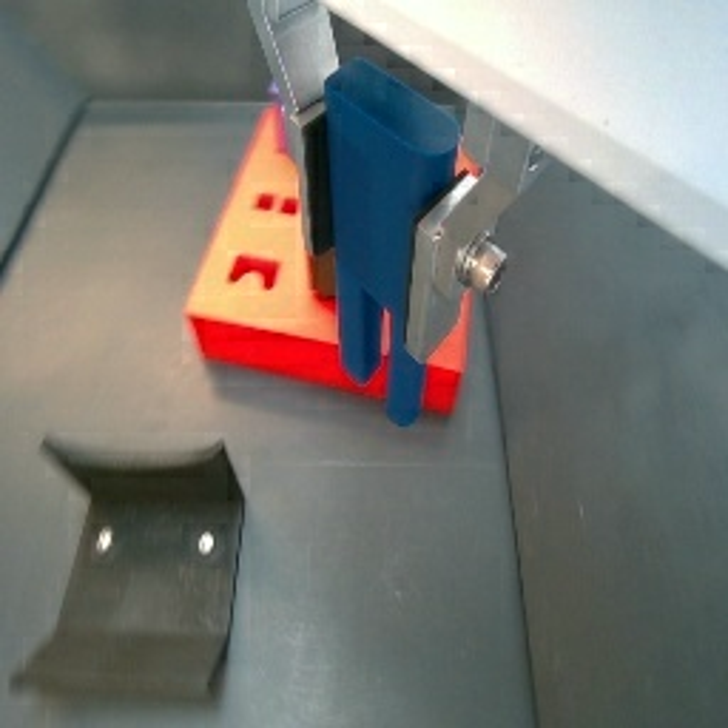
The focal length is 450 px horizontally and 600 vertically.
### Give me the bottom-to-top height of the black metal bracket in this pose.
roughly 6.2 cm

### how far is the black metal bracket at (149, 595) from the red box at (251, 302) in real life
roughly 18.1 cm

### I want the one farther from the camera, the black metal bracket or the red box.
the red box

